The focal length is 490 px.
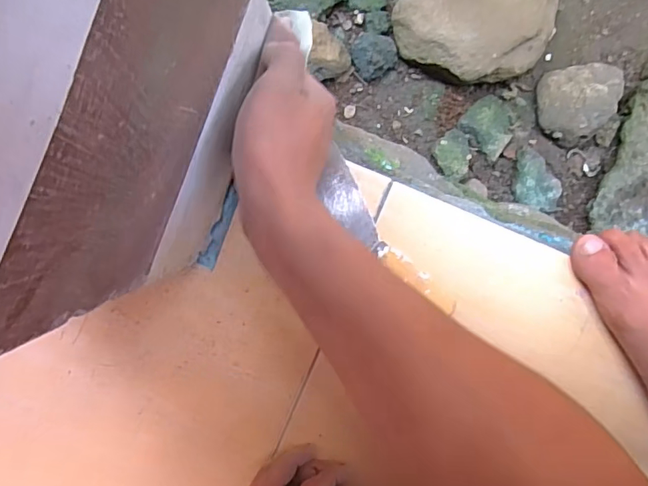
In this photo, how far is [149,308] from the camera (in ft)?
1.374

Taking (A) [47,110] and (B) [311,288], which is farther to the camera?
(B) [311,288]

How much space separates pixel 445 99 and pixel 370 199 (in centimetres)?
49.2

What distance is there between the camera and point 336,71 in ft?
2.554

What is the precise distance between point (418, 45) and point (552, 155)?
0.937 feet

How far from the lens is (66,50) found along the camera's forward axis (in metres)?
0.138

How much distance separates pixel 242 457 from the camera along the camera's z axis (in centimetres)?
43.4

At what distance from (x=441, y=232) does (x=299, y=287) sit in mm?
180

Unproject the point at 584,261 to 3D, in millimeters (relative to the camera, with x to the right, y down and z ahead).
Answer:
(205, 14, 387)

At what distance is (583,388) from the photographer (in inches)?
16.15

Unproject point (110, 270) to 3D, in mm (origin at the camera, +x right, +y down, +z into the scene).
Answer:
(-102, 13, 234)

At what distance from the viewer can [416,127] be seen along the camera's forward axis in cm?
81.3

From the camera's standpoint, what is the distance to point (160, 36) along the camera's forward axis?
0.622ft

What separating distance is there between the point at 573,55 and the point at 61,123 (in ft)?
2.936

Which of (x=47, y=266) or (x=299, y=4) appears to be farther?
(x=299, y=4)

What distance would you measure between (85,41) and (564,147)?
2.637 ft

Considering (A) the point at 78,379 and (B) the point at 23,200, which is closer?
(B) the point at 23,200

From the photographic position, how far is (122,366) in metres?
0.424

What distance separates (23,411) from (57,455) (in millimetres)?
50

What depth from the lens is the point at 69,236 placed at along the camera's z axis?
7.13 inches

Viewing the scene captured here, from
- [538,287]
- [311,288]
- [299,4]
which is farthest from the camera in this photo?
[299,4]

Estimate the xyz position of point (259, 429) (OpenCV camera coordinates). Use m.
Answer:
(-0.057, 0.164, 0.431)

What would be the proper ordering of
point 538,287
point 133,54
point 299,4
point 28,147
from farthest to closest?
1. point 299,4
2. point 538,287
3. point 133,54
4. point 28,147
